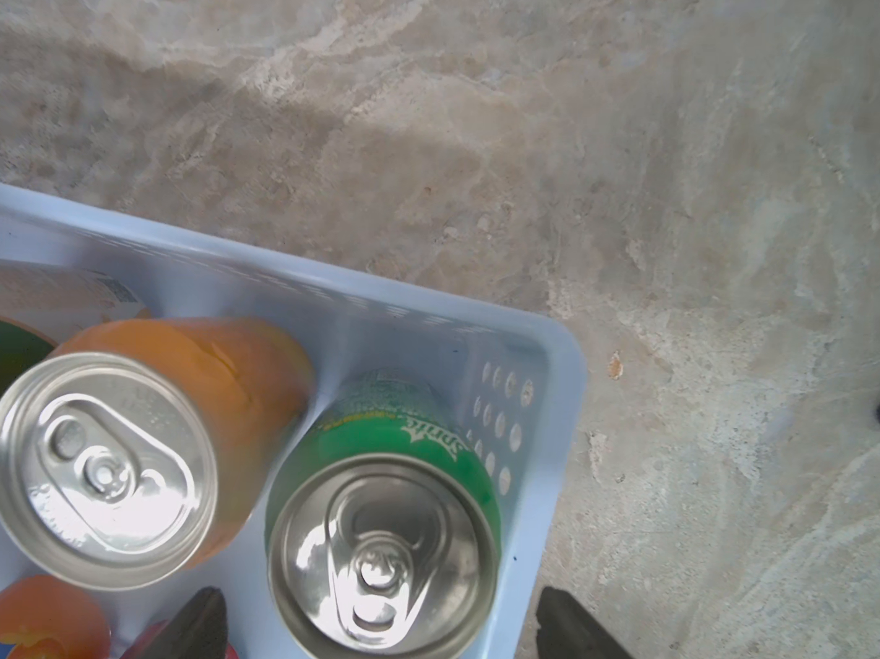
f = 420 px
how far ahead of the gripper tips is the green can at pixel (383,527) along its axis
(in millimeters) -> 11mm
